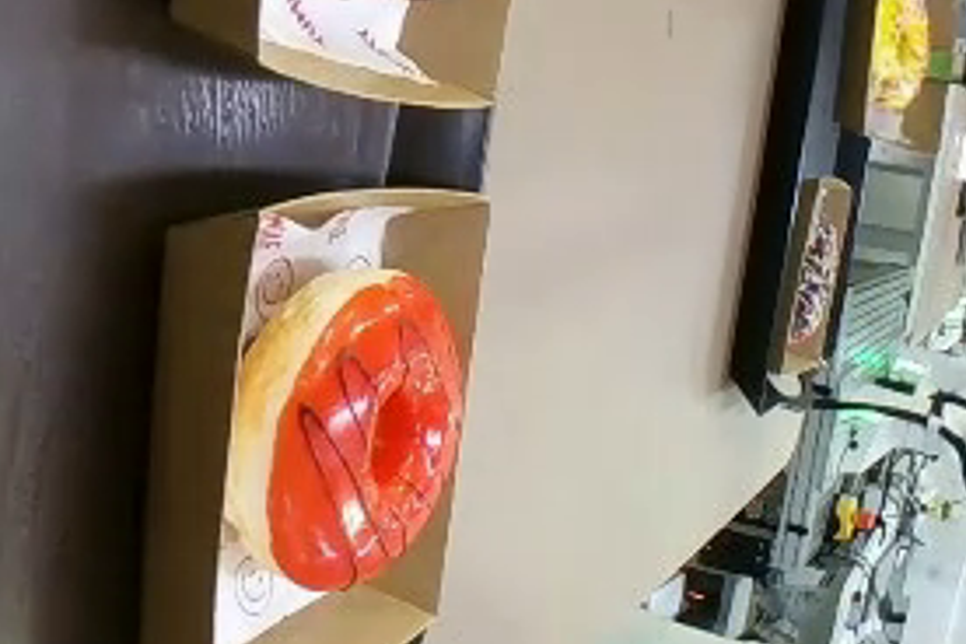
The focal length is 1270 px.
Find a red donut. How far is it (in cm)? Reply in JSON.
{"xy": [348, 386], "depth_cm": 32.7}
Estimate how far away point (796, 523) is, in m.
2.501
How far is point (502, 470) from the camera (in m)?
0.534
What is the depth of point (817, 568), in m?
2.625
